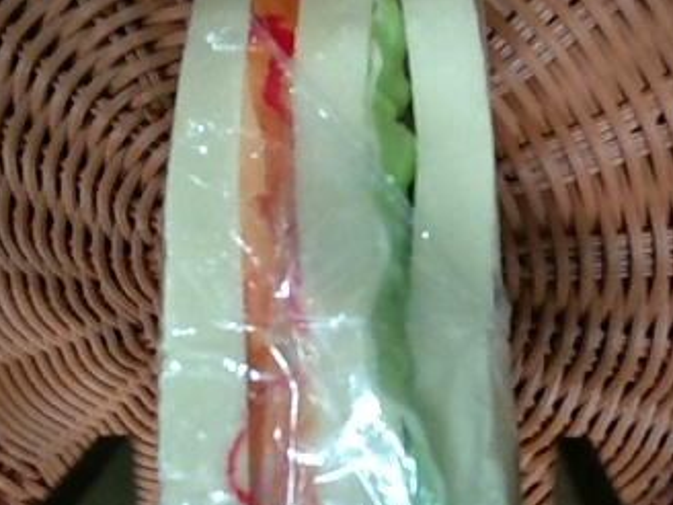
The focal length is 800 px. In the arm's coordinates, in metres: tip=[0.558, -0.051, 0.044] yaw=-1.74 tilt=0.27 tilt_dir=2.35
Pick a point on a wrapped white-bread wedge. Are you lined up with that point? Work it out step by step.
Wrapped white-bread wedge: at (341, 374)
Going straight down, the gripper lands at: (377, 376)
Error right in the image ≈ 0.010 m (measured in the arm's xy plane; from this camera angle, the point appears left of the landing spot)
Error up in the image ≈ 0.047 m
Image right, in the arm's axes = (cos(yaw), sin(yaw)) = (cos(-1.74), sin(-1.74)) = (-0.168, -0.986)
Image up, in the arm's axes = (-sin(yaw), cos(yaw)) = (0.986, -0.168)
Move = error right * image right + error up * image up = 0.010 * (-0.168, -0.986) + 0.047 * (0.986, -0.168) = (0.045, -0.018) m
Target = tip + move = (0.558, -0.051) + (0.045, -0.018) = (0.603, -0.069) m
Distance to move = sqrt(0.045^2 + (-0.018)^2) = 0.048 m
Lined up (within 0.02 m)? 0.048 >= 0.02, so no
